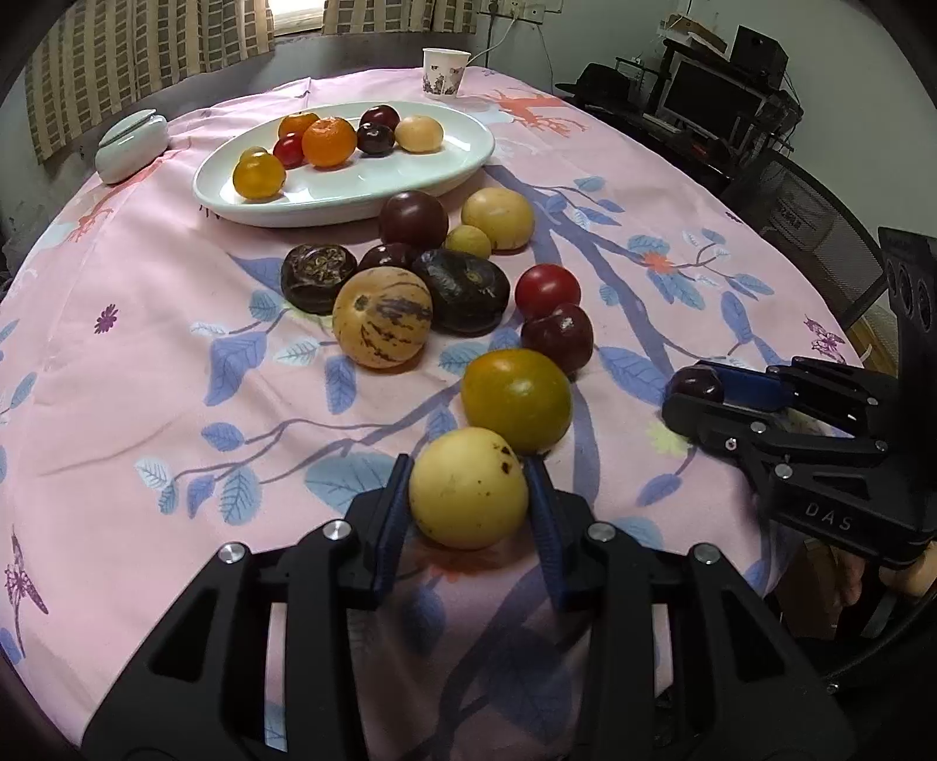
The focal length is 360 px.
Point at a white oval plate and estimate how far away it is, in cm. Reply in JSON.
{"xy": [456, 170], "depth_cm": 20.1}
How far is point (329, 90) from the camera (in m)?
0.44
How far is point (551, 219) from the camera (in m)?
0.24
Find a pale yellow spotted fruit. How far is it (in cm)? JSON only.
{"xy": [468, 499], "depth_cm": 9.1}
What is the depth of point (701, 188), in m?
0.34
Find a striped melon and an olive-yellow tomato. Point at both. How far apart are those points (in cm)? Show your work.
Striped melon: pixel (381, 316), depth ≈ 12.8 cm
Olive-yellow tomato: pixel (516, 401), depth ≈ 11.9 cm
Gap in the image plane ≈ 5.6 cm
Depth gap = 12.8 − 11.9 = 0.9 cm
Straight-line distance = √(gap in the image plane² + depth gap²) = √(5.6² + 0.9²) = 5.7 cm
